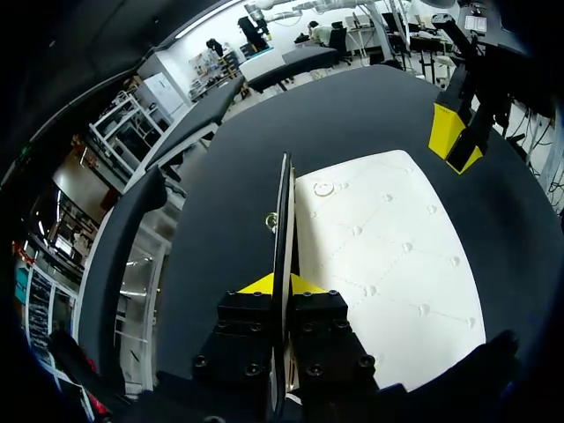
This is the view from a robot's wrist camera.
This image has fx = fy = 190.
Question: Give the depth of the spot at column 157, row 79 relative to the camera.
Answer: 3.25 m

Question: Please give distance of the spot at column 198, row 96 from the spot at column 157, row 79.
Answer: 1.47 m

Question: How distant is the spot at column 312, row 52 from the spot at column 151, row 100?
Answer: 4.39 m

Question: how far behind the spot at column 312, row 52, depth-wise, is the spot at column 205, row 92?
Answer: 3.26 m

Question: Please report the distance between the lens and the spot at column 198, row 96.
Answer: 4.41 m

Question: How far is the spot at column 224, row 169 from where the picture was taken?
Answer: 0.41 m

Question: ok so the spot at column 320, row 144 and the spot at column 151, row 100, which one is further away from the camera in this shot
Answer: the spot at column 151, row 100

Question: Roughly how far is the spot at column 320, row 144 from the spot at column 224, row 169 in the actual scene?
Answer: 0.23 m

